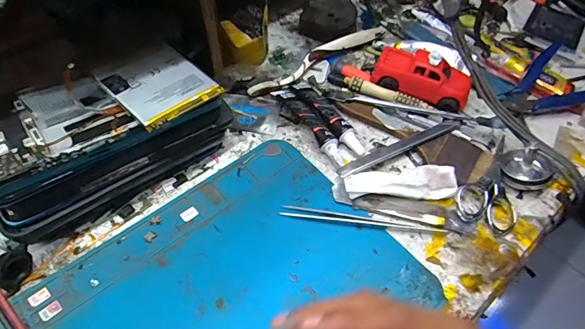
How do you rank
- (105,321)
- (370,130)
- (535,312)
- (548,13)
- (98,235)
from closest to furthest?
(105,321), (98,235), (370,130), (548,13), (535,312)

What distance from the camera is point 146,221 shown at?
298mm

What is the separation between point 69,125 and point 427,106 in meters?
0.298

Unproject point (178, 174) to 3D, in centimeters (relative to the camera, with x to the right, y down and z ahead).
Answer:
(-9.7, 0.9, 32.5)

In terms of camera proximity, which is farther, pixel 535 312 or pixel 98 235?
pixel 535 312

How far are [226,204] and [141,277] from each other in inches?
3.22

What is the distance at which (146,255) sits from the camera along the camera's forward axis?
11.12 inches

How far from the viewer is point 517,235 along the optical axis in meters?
0.299

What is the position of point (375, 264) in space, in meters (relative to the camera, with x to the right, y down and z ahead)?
(0.063, 0.075, 0.281)

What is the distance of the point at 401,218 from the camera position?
303 millimetres

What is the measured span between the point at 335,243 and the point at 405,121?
0.488 ft

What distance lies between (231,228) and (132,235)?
7.5cm

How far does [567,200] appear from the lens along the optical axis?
1.049ft

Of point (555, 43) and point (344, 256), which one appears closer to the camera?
point (344, 256)

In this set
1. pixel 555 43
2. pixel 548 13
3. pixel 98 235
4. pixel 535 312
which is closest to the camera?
pixel 98 235

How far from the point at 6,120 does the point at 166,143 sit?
9.8cm

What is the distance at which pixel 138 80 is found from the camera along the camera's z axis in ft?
0.911

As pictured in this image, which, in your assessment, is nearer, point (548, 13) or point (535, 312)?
point (548, 13)

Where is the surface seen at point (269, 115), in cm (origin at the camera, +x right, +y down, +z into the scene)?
(-2.2, -4.8, 36.9)

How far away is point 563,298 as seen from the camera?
114.4 centimetres

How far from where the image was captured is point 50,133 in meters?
0.251

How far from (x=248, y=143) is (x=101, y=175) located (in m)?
0.125

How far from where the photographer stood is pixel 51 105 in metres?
0.261
